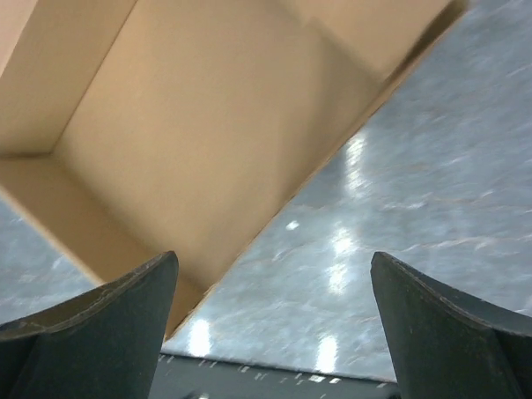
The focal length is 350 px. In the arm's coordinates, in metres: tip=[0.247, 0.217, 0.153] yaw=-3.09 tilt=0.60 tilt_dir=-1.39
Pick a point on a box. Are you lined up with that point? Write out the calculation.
Box: pixel (162, 123)
Spot straight below the gripper: (289, 191)
Gap right in the image: about -0.100 m
Gap up in the image: about 0.055 m
Image right, in the arm's axes = (cos(yaw), sin(yaw)) = (cos(-3.09), sin(-3.09)) = (-0.999, -0.052)
Image up, in the arm's axes = (-sin(yaw), cos(yaw)) = (0.052, -0.999)
Move = gap right * image right + gap up * image up = -0.100 * (-0.999, -0.052) + 0.055 * (0.052, -0.999) = (0.103, -0.050) m
Goal = tip + move = (0.247, 0.217) + (0.103, -0.050) = (0.350, 0.167) m
Distance to move = sqrt(0.103^2 + (-0.050)^2) = 0.114 m
Lined up (within 0.02 m)? 0.114 >= 0.02, so no
